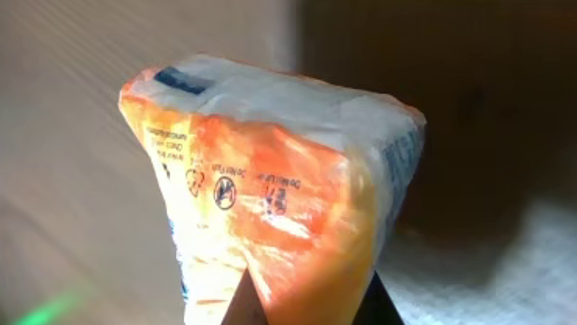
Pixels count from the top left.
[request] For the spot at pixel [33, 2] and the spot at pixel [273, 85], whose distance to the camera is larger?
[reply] The spot at pixel [33, 2]
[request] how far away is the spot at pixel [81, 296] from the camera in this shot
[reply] 26.0 centimetres
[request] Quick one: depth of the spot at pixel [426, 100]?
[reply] 10.2 centimetres
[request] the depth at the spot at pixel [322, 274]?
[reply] 7.2 centimetres
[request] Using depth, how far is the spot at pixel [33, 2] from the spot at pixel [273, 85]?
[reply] 14.4 centimetres
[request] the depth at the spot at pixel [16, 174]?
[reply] 25.9 centimetres
